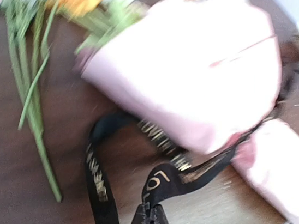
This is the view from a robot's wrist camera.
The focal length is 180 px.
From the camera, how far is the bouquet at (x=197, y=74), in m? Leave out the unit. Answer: 0.158
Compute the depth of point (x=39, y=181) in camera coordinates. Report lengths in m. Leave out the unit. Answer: 0.188
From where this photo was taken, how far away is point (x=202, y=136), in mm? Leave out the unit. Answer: 169
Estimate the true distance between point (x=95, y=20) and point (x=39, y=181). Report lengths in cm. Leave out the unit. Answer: 27.3
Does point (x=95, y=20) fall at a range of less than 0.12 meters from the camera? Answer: no
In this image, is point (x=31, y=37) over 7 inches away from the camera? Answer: yes
